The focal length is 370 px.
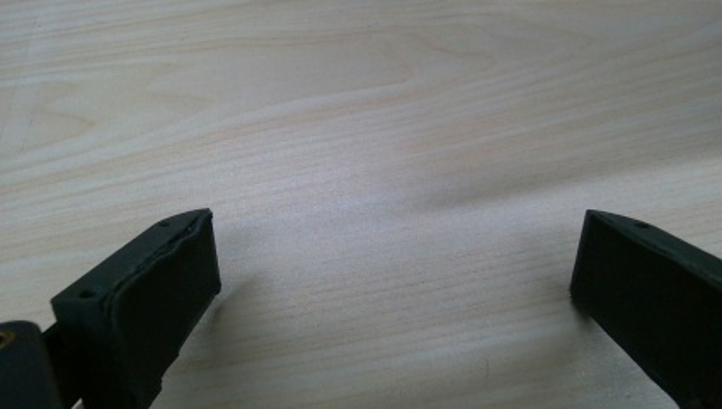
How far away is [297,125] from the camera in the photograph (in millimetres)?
128

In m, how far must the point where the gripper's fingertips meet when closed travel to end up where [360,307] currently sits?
0.03

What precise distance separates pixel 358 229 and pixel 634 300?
0.07 metres

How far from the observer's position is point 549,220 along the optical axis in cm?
10.8

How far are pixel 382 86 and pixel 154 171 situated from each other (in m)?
0.08

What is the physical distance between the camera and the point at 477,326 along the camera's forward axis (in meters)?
0.10

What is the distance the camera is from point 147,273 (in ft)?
0.20

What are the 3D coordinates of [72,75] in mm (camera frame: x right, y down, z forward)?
(-114, -51, 145)

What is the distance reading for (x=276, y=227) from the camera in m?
0.11

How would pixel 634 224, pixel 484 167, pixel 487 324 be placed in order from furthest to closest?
pixel 484 167 > pixel 487 324 > pixel 634 224

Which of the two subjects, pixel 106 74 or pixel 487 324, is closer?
pixel 487 324

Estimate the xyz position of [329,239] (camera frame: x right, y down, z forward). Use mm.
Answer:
(-9, 10, 109)

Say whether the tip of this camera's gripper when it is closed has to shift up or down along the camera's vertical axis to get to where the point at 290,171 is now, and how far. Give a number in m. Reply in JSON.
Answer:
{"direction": "up", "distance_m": 0.018}

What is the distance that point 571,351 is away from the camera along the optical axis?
92 mm

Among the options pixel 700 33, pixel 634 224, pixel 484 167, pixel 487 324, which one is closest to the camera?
pixel 634 224

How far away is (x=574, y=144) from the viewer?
0.12m

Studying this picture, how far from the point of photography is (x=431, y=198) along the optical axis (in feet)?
0.37

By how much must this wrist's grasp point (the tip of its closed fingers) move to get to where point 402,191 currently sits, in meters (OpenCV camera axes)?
(0.003, -0.012, 0.001)

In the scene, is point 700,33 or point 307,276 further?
point 700,33

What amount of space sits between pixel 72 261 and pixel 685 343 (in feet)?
0.49

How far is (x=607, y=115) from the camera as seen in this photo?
0.403 ft

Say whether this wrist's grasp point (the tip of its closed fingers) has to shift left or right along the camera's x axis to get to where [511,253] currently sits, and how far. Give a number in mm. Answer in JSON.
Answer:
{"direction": "right", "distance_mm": 33}

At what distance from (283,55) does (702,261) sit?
13.8 centimetres

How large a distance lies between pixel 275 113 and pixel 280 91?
1.0 centimetres

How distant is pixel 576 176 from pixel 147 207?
0.14 m

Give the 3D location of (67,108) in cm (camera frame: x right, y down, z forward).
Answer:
(-11.1, -3.6, 13.8)

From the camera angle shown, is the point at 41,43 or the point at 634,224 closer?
the point at 634,224
